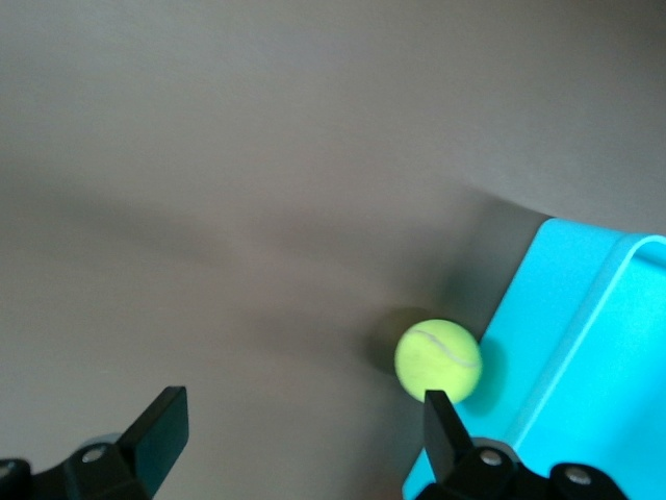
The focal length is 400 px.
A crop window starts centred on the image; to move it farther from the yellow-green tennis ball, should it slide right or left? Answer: left
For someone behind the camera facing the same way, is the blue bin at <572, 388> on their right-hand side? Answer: yes
